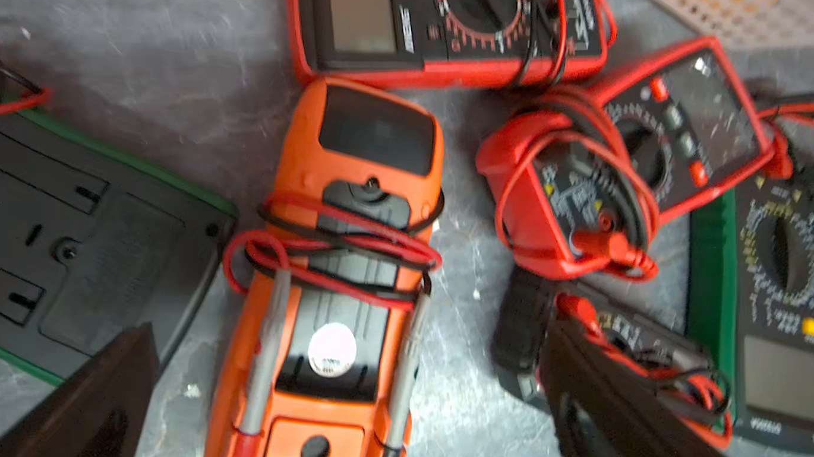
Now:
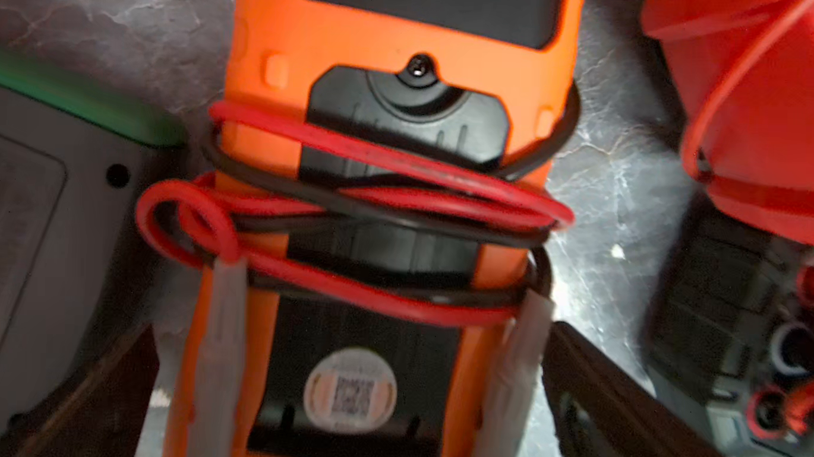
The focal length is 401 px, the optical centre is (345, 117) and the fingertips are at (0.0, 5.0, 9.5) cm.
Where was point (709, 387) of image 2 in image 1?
[518, 363]
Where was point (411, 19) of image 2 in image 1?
[368, 160]
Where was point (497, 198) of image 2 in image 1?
[406, 244]
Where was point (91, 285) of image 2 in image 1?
[189, 293]
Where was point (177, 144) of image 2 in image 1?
[236, 215]
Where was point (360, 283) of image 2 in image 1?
[342, 283]
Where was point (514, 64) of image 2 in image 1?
[412, 183]
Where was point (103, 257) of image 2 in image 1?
[199, 276]
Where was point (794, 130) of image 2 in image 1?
[533, 219]
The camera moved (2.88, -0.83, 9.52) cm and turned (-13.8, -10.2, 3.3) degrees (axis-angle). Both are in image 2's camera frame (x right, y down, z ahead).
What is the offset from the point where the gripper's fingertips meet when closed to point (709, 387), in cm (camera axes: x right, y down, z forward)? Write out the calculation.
Same point in image 1: (518, 363)
Lens distortion: small
Without the rotation = (518, 363) rotated by (13.8, 10.2, -3.3) degrees = (597, 250)
Disparity in y = 250 - 387 = -137 px
Pixels from centre = 250 - 117 = 133 px
Depth = (focal length × move down - pixels from centre × move ahead) / disparity = (401 × (-0.83) - 133 × 9.52) / (-137) = (-332.83 - 1266.16) / (-137) = -1598.99 / (-137) = 11.7 cm
Right of the camera ≈ 10.7 cm
Down from the camera ≈ 7.4 cm
Offset = (right, down, depth) - fingertips = (10.7, 7.4, 11.7) - (0.0, 5.0, 9.5) = (10.7, 2.4, 2.2) cm
Would the fingertips close on that exact spot? no
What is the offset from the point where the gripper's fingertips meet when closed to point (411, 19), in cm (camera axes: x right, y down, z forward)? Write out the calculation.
Same point in image 1: (368, 160)
Lens distortion: small, but non-square pixels can throw off triangulation
Depth ≈ 7.8 cm
Right of the camera = (x - centre x) × depth / focal length = (411 - 345) × 7.8 / 401 = 1.3 cm
Down from the camera = (y - centre y) × depth / focal length = (19 - 117) × 7.8 / 401 = -1.9 cm
Offset = (right, down, depth) - fingertips = (1.3, -1.9, 7.8) - (0.0, 5.0, 9.5) = (1.3, -6.9, -1.7) cm
Would the fingertips close on that exact spot? no
